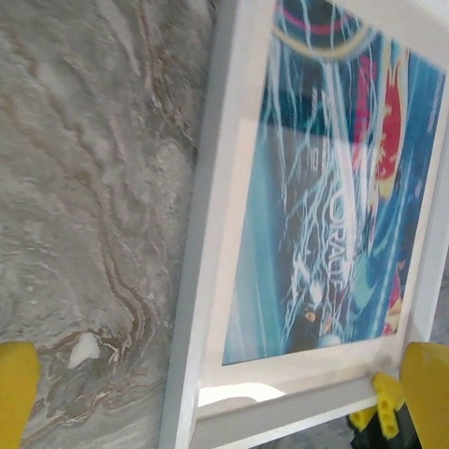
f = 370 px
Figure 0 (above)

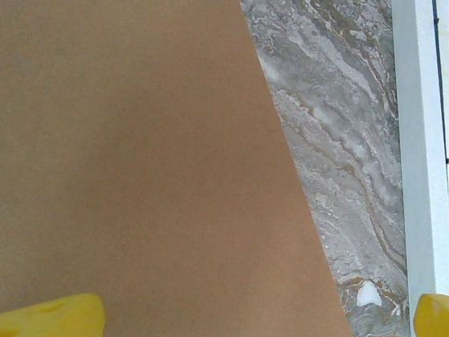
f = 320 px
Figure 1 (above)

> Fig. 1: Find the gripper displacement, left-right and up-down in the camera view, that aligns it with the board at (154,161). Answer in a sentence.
Shift it 61 mm to the left and 9 mm up.
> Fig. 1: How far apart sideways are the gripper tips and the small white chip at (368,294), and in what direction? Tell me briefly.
Around 78 mm to the right.
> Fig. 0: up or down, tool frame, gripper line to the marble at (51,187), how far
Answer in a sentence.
I'd say 18 mm up.
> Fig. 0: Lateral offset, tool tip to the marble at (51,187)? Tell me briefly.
Around 72 mm to the left.
